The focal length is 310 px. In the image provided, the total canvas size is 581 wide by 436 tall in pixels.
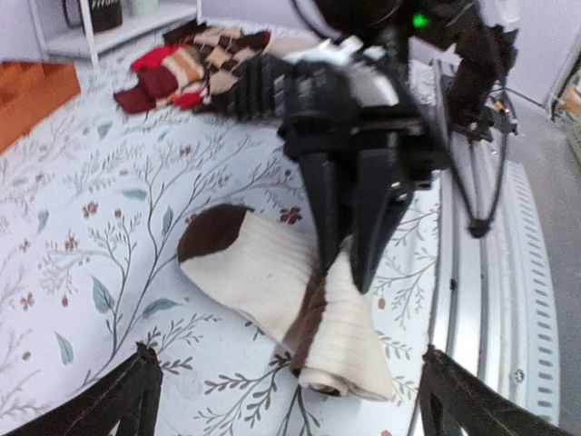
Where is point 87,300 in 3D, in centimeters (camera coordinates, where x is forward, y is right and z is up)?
(17.5, -13.6, -5.9)

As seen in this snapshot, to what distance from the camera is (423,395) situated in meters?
0.085

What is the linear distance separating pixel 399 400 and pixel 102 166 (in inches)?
12.11

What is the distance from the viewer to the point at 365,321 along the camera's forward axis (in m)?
0.150

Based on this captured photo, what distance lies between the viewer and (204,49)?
0.351 meters

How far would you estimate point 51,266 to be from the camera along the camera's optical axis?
0.186m

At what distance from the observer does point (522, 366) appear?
162mm

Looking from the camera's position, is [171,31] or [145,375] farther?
[171,31]

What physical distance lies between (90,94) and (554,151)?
71.8 centimetres

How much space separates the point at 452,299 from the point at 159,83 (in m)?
0.373

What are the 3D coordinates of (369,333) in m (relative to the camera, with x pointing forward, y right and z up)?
(0.146, 0.041, -0.061)

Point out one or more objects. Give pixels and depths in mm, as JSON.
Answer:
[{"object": "short roll", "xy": [349, 350], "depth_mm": 136}]

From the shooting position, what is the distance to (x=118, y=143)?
11.05 inches

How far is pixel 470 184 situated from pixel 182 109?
1.073ft

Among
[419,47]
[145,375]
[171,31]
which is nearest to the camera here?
[145,375]

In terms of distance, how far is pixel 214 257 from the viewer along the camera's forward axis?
0.194 metres

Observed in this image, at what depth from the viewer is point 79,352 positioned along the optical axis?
0.151 metres

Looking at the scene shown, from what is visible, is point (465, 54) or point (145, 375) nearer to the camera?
point (145, 375)
